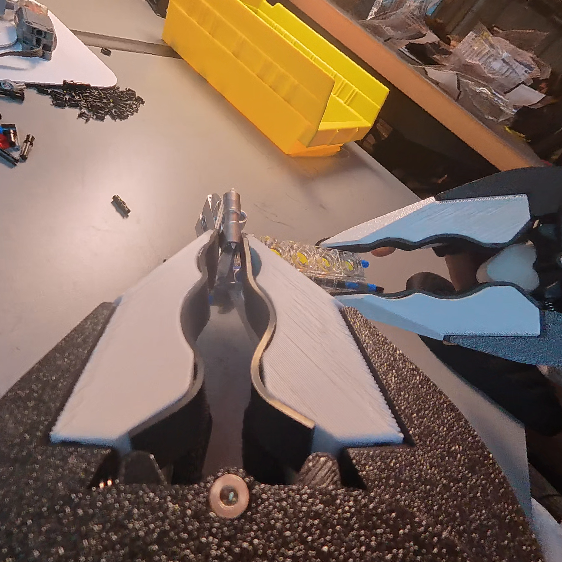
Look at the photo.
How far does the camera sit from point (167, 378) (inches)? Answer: 2.9 in.
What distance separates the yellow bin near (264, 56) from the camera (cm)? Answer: 41.2 cm.
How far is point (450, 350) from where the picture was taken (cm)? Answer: 34.6 cm.
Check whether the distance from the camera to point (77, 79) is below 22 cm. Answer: No.
